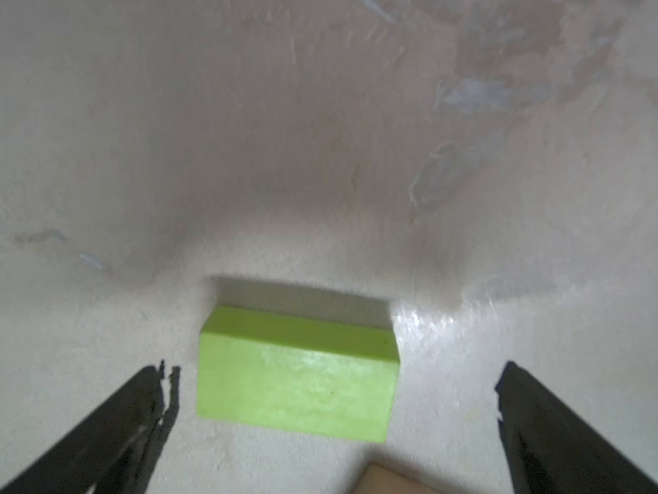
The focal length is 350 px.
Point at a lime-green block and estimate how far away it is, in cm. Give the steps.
Location: (294, 374)
Endpoints: (199, 359), (394, 388)
Size in pixels = √((394 - 199)² + (388 - 359)²) = 197 px
Real size ≈ 6.0 cm
Depth = focal length × real size / size in pixels = 350 × 6.0 / 197 = 10.7 cm
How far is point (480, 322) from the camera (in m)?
0.116
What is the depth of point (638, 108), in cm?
10.0
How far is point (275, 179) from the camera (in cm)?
10.7
